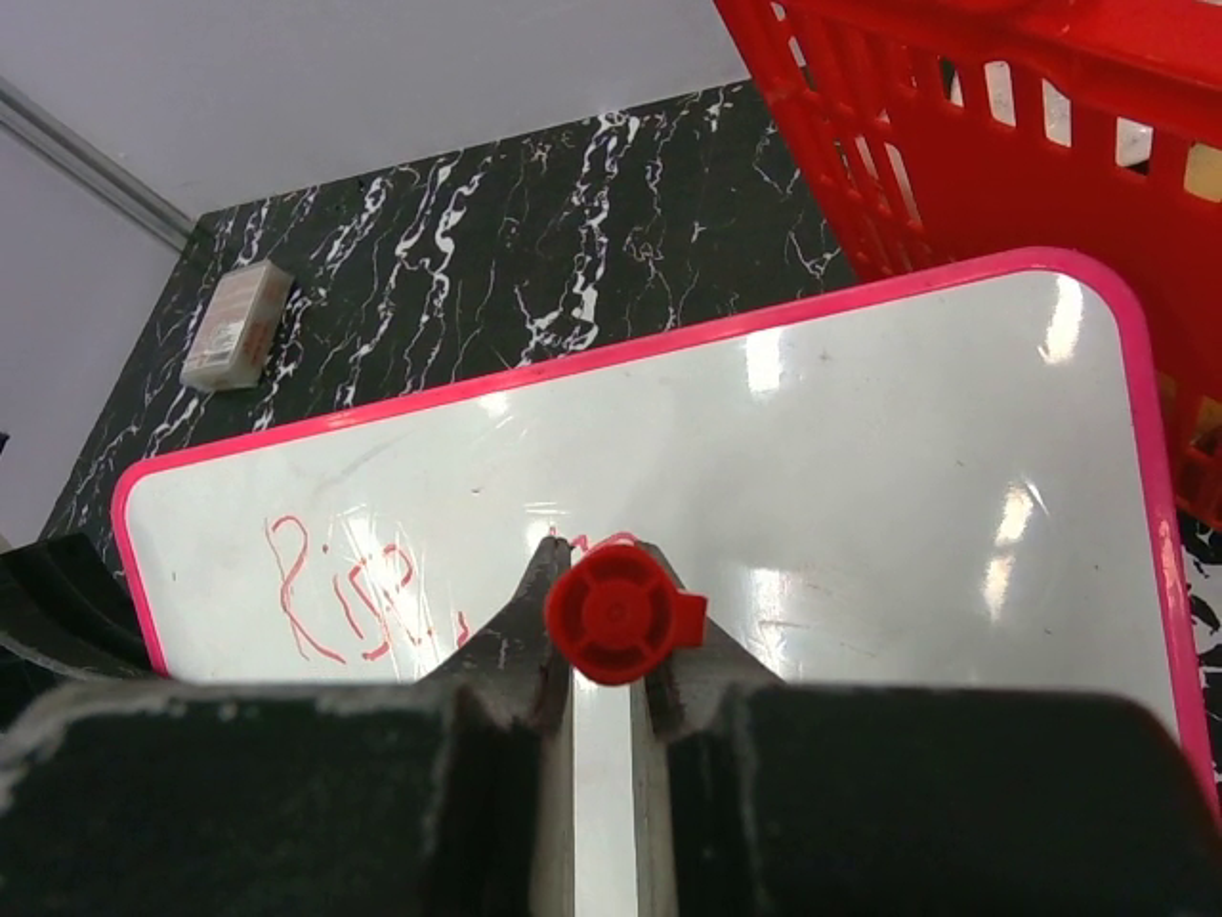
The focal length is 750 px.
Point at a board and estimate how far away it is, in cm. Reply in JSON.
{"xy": [902, 476], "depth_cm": 19.4}
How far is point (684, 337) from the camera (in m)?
0.206
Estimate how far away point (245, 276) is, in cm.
64.3
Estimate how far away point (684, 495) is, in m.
0.215
